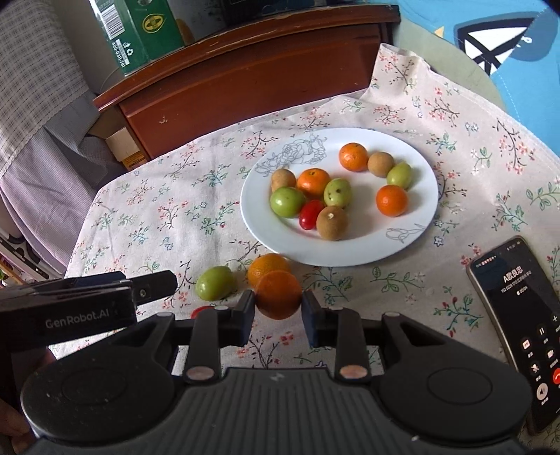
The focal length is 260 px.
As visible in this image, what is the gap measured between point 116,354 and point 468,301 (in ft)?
0.711

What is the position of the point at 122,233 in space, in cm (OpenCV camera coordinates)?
(-21.7, -0.3, 32.1)

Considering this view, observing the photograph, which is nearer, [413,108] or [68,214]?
[413,108]

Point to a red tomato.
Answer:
(196, 313)

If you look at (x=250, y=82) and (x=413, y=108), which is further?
(x=250, y=82)

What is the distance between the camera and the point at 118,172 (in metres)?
0.552

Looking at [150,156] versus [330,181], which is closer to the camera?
[330,181]

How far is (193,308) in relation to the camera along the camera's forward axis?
0.714 ft

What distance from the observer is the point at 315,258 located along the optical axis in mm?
206

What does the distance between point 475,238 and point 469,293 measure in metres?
0.056

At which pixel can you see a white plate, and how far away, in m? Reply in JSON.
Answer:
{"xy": [413, 217], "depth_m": 0.205}

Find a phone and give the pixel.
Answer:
[521,315]

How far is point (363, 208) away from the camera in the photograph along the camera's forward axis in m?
0.235

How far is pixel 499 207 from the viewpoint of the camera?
18.8cm

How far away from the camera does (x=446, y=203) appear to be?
215mm

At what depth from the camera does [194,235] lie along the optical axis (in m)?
0.274

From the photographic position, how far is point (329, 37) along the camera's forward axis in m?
0.291

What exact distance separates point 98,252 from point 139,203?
0.097 meters

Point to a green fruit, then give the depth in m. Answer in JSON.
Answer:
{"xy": [214, 282], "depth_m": 0.207}

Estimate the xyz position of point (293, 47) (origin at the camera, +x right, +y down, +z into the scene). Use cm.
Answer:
(2.3, -26.8, 30.2)

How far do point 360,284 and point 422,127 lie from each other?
0.241 m
